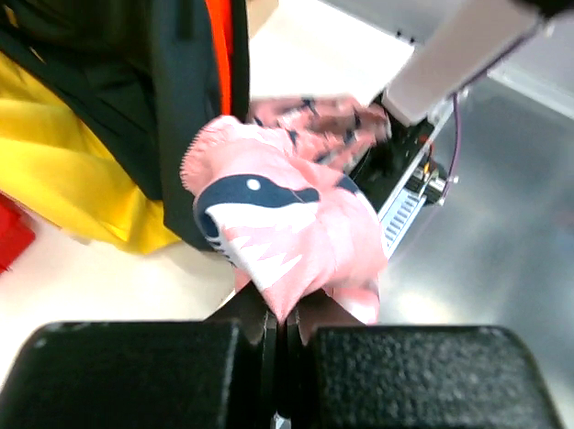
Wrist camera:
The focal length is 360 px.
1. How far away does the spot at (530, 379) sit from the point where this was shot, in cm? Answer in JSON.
{"result_cm": 3.1}
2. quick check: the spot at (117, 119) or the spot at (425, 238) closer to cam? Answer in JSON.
{"result": "spot at (117, 119)"}
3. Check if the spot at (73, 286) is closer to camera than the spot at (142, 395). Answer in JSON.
{"result": false}
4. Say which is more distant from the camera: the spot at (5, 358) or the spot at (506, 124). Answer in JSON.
{"result": "spot at (506, 124)"}
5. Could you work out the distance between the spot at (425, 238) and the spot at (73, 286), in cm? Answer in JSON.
{"result_cm": 52.3}
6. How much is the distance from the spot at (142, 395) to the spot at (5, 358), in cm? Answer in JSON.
{"result_cm": 61.7}
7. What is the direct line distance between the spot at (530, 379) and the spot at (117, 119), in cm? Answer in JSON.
{"result_cm": 49.0}
